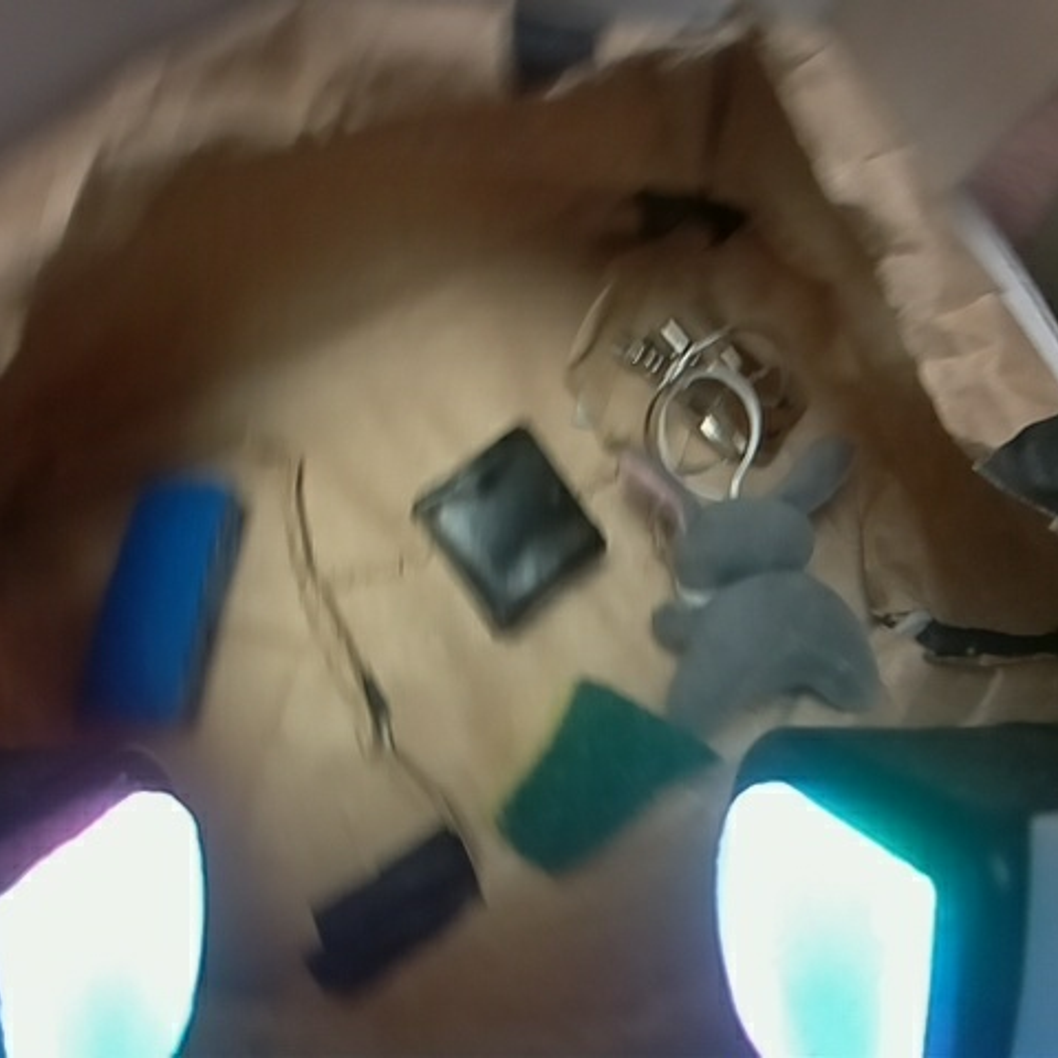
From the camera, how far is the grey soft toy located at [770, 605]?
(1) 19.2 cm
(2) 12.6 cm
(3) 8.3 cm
(1)
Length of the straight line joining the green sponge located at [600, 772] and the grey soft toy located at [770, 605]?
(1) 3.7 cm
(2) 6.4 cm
(2)
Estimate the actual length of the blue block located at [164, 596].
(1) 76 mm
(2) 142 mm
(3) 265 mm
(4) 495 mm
(1)
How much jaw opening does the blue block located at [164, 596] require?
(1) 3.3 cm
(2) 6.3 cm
(1)
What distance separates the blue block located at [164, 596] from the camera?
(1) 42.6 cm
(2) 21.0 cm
(2)
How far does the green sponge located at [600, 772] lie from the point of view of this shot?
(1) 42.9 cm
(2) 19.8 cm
(2)
